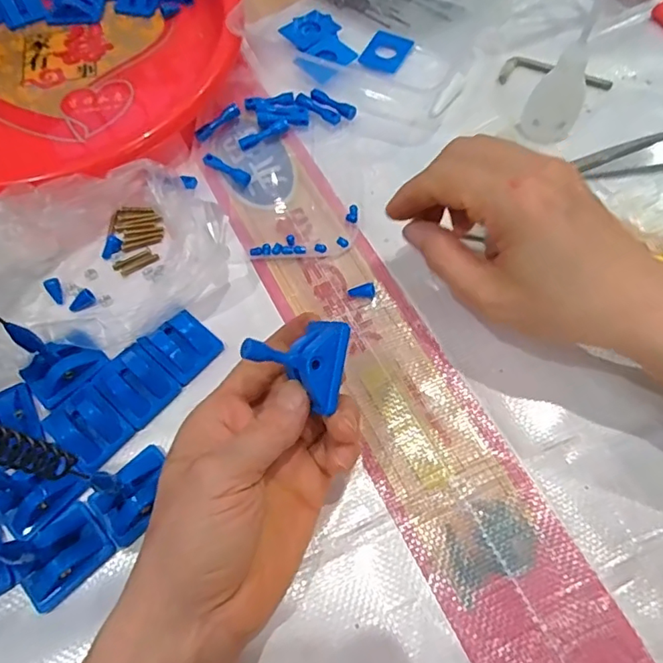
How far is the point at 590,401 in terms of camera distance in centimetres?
29.7

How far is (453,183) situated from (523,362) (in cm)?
12.1

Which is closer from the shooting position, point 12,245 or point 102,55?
point 12,245

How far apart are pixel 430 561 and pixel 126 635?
14.2 centimetres

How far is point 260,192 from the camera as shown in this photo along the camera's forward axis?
1.193 ft

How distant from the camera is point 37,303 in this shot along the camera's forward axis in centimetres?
33.0

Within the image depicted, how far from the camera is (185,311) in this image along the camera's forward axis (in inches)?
12.54

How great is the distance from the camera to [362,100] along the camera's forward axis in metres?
0.39

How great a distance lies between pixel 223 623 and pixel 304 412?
3.68 inches

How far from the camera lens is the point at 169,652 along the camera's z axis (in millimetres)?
208

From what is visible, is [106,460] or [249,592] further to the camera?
[106,460]

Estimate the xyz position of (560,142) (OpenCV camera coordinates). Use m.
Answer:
(0.165, -0.137, 0.384)

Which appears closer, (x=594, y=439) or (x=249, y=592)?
(x=249, y=592)

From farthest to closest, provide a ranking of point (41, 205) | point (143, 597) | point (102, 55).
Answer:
1. point (102, 55)
2. point (41, 205)
3. point (143, 597)

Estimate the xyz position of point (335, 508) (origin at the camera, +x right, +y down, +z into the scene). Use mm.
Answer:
(2, 92, 274)

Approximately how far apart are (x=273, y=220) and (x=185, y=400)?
0.434 feet

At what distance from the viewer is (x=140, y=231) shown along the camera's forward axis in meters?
0.35

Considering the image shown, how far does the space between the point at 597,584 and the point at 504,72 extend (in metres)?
0.35

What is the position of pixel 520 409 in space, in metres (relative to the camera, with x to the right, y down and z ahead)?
(0.105, 0.043, 0.296)

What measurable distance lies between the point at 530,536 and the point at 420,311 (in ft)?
0.44

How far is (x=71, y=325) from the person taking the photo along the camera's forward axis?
304 millimetres

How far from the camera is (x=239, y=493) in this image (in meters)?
0.22

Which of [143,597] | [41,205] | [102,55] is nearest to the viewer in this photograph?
[143,597]
